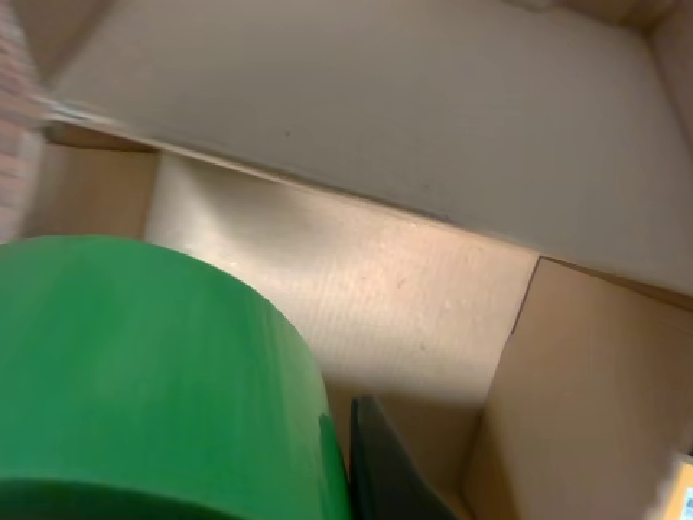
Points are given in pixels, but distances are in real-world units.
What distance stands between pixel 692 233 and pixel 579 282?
51 mm

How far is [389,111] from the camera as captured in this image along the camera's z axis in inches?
5.12

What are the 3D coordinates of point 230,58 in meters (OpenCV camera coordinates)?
(-0.030, -0.052, 0.119)

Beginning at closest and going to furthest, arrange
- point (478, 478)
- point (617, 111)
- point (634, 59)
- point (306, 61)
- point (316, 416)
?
point (316, 416) < point (306, 61) < point (617, 111) < point (634, 59) < point (478, 478)

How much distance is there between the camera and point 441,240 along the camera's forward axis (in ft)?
0.737

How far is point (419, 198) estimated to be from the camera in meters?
0.119

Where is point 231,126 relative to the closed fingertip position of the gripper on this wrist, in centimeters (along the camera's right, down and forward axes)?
(-2.4, -6.6, 1.5)

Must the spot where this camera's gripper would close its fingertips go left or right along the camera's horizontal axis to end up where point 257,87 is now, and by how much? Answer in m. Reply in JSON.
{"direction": "left", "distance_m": 0.019}

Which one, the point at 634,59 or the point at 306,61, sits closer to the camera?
the point at 306,61

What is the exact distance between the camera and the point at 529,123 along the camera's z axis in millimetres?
154

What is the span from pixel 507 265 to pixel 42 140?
199mm

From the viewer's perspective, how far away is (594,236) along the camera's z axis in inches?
5.47

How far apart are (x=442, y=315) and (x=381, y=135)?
5.09 inches

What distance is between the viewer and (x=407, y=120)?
131 mm

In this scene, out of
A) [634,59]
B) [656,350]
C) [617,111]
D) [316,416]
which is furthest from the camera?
[634,59]

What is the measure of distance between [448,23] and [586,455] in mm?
161

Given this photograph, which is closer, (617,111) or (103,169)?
(103,169)

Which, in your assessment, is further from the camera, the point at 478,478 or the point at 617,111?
the point at 478,478

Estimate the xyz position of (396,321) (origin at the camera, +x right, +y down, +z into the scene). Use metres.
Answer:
(0.024, 0.030, 0.229)

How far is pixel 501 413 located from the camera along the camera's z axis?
22.4cm

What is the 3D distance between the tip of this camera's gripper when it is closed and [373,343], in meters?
0.135

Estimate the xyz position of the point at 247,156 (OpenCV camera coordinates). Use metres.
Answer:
(-0.023, -0.024, 0.108)

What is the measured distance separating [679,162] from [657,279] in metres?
0.066

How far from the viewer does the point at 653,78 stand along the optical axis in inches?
8.13

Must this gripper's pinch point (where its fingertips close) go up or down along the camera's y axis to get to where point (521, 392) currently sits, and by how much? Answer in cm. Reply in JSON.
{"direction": "down", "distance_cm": 2.6}

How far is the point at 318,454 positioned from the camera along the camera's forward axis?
0.221 ft
